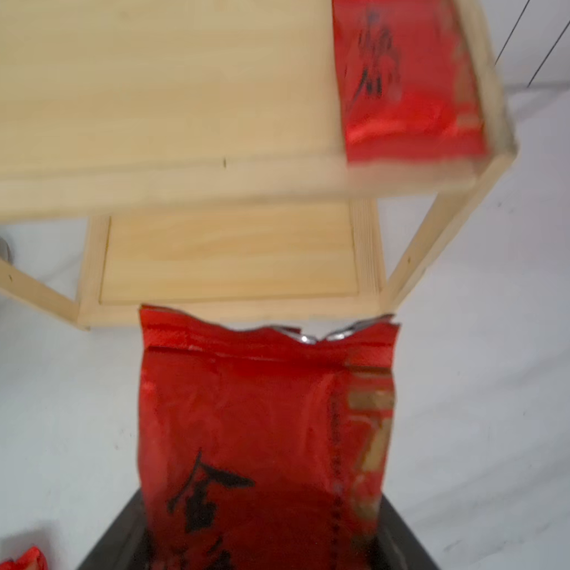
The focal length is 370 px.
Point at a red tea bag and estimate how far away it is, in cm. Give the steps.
Pixel: (404, 70)
Opposite edges: (336, 75), (468, 57)
Apparent size = √((468 - 336)² + (75 - 57)²) = 133 px
True size ≈ 5.6 cm
Distance = focal length × true size / apparent size = 370 × 5.6 / 133 = 15.6 cm
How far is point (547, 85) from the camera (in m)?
0.438
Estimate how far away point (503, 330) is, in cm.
35.0
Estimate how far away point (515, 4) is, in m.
0.363
